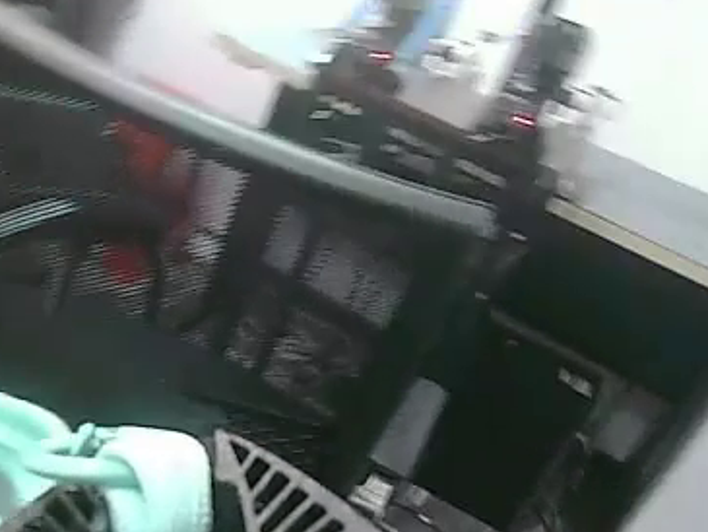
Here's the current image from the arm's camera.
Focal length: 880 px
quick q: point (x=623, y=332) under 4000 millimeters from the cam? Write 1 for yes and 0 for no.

1

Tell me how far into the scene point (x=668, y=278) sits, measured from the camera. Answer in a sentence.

The z-distance from the camera to point (x=668, y=278) is 172.1 centimeters.

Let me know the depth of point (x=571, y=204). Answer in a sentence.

The range from the camera to point (x=571, y=204) is 168.1 centimeters.

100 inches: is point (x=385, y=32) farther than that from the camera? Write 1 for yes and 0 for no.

0

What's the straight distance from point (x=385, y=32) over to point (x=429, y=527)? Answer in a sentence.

The distance separating point (x=385, y=32) and point (x=429, y=527) is roughly 98.8 centimeters.

